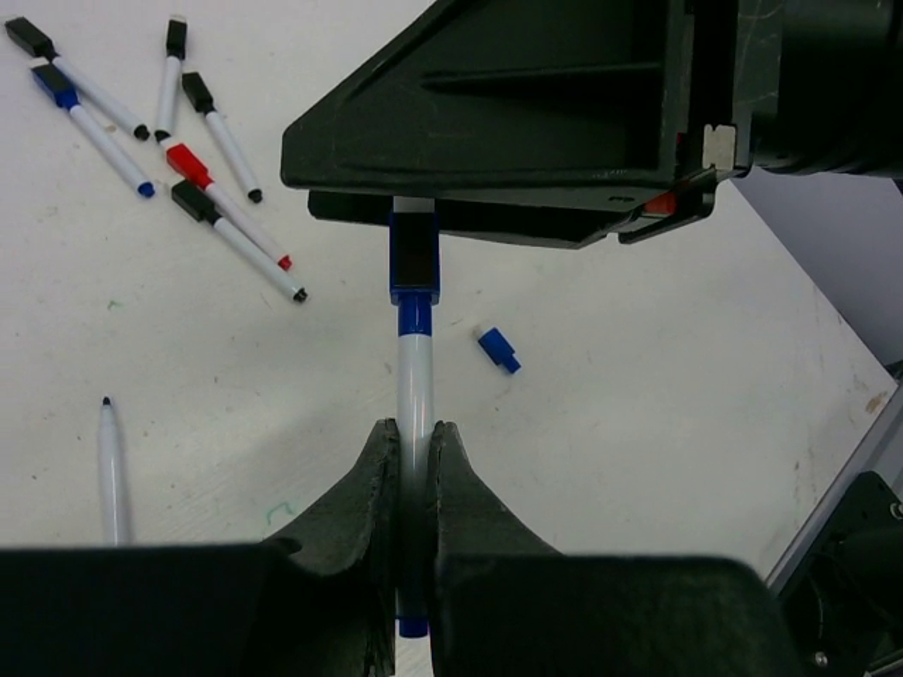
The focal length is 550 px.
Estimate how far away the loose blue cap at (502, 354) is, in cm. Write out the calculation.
Physical span: about 3.4 cm
Opposite edges: (485, 333), (517, 371)
Span in pixels = sqrt((517 - 485)^2 + (371 - 333)^2) = 50 px
Depth = focal length * physical span / span in pixels = 550 * 3.4 / 50 = 37.4 cm
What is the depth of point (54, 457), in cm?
26.3
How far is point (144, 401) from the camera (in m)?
0.288
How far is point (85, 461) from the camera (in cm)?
26.6
